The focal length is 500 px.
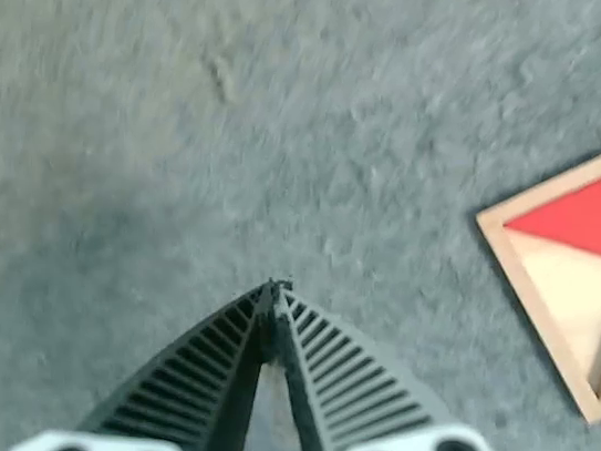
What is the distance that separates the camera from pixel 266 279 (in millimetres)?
317

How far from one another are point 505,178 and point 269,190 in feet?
0.458

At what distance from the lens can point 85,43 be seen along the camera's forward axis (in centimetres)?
37.2

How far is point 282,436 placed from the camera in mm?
305

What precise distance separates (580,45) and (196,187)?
24.2 cm

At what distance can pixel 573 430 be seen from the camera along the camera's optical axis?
26.5 centimetres

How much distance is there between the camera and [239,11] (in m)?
0.338

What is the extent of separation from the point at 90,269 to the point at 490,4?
0.310m

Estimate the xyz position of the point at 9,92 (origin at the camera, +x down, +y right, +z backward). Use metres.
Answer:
(-0.104, -0.228, -0.388)

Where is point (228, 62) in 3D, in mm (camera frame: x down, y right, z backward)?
(-110, -49, -337)

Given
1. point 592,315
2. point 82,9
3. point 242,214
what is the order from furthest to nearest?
point 82,9 → point 242,214 → point 592,315

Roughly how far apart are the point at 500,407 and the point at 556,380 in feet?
0.105

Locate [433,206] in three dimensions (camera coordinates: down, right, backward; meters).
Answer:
(-0.011, 0.077, -0.294)

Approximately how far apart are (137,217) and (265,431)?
0.165m

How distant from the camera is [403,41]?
30.6cm

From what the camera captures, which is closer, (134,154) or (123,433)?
(123,433)

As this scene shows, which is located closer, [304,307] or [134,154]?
[304,307]

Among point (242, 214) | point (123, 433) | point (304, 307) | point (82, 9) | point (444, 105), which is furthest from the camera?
point (82, 9)

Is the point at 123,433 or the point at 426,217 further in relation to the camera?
the point at 426,217

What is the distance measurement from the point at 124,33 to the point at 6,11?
11.7cm

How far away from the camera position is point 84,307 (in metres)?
0.351

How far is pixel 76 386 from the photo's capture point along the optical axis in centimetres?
34.7

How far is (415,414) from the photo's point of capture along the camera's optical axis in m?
0.082
